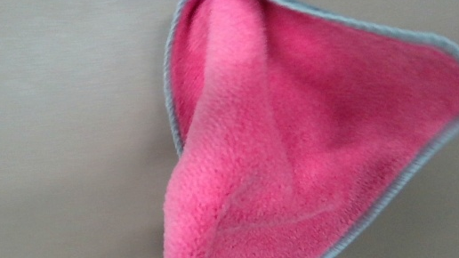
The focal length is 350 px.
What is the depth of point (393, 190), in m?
0.20
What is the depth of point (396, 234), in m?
0.20
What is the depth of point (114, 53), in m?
0.18
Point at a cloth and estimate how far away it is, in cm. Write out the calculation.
Position in the image: (294, 154)
Opposite edges: (175, 144), (441, 147)
Apparent size = √((441 − 175)² + (147 − 144)²) = 266 px
Physical size ≈ 14.7 cm
Distance = focal length × physical size ÷ apparent size = 350 × 14.7 ÷ 266 = 19.3 cm
